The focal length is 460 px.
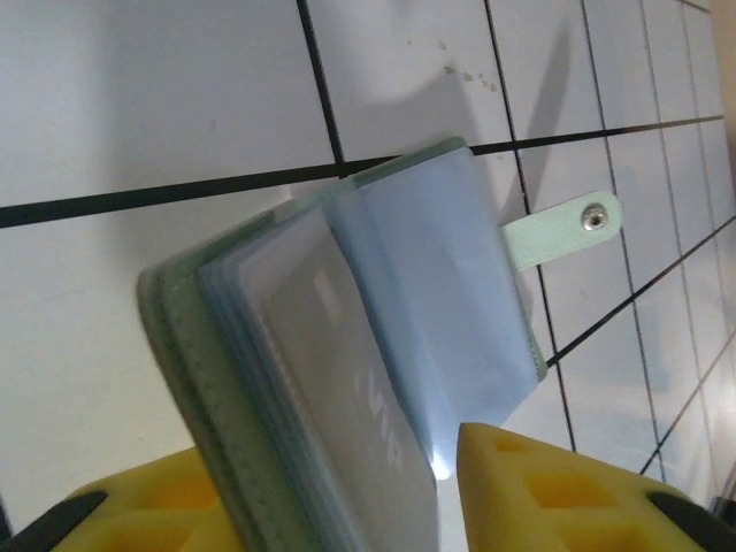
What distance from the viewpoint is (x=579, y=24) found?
0.821ft

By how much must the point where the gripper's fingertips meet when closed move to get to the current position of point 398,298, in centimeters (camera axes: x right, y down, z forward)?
(0.9, -2.8, 5.1)

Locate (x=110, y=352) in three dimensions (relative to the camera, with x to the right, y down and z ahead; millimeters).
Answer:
(-54, 16, 96)

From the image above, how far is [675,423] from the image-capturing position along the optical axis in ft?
1.017

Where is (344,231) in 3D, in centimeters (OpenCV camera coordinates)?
(-0.6, -1.3, 12.8)

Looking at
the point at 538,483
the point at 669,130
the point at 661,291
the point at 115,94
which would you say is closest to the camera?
the point at 538,483

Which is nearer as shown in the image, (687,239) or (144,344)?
(144,344)

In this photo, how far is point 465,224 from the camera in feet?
0.559

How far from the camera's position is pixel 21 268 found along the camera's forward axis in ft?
0.286

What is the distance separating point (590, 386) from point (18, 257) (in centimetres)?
24.2

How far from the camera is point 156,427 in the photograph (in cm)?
10.1

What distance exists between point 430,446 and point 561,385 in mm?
99

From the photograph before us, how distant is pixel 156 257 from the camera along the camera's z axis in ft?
0.339

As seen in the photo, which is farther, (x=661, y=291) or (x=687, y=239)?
(x=687, y=239)

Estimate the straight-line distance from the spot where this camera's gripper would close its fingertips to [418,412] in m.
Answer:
0.052

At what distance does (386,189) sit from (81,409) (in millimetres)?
101

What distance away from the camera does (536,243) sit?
0.665 feet

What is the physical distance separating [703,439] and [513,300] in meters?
0.281

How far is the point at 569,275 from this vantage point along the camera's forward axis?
226 millimetres

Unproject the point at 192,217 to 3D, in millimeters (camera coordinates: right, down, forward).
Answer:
(-42, -15, 109)

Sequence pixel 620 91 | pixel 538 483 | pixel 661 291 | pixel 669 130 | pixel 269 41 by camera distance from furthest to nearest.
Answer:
pixel 669 130
pixel 661 291
pixel 620 91
pixel 269 41
pixel 538 483

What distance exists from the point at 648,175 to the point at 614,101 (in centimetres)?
6.1

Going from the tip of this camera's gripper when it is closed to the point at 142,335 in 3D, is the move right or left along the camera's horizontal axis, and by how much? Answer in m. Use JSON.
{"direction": "left", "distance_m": 0.051}

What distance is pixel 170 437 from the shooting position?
0.337 ft

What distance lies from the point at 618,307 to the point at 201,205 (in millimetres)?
241

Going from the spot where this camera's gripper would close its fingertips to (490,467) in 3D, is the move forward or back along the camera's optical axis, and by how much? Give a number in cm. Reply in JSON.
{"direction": "back", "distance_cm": 2.1}

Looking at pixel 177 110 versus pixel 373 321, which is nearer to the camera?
pixel 177 110
